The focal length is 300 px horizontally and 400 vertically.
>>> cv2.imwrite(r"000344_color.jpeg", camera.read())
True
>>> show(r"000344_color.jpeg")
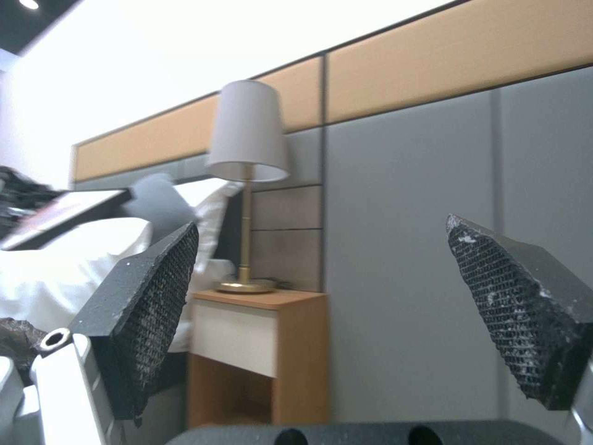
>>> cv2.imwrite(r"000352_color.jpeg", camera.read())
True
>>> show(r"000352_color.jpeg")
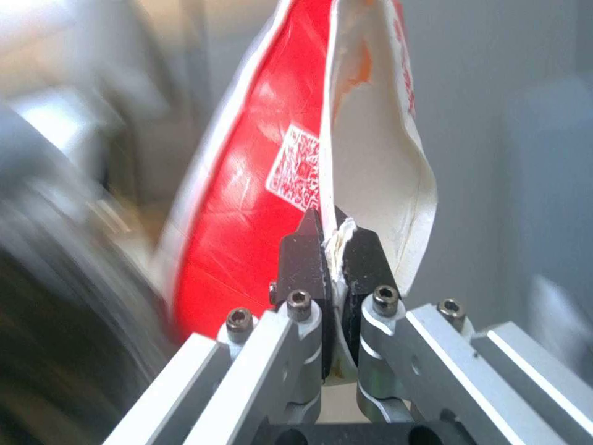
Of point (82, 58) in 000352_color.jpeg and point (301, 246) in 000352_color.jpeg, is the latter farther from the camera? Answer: no
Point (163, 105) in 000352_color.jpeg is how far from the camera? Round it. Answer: about 85 centimeters
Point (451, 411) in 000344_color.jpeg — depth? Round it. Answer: about 75 centimeters
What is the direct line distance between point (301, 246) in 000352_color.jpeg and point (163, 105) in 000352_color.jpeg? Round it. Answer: about 87 centimeters
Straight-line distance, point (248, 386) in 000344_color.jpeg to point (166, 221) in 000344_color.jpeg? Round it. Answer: about 53 centimeters
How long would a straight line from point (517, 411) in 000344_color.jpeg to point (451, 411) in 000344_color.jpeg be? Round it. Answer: about 14 centimeters
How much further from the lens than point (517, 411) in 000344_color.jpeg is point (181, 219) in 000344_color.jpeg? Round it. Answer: about 31 centimeters
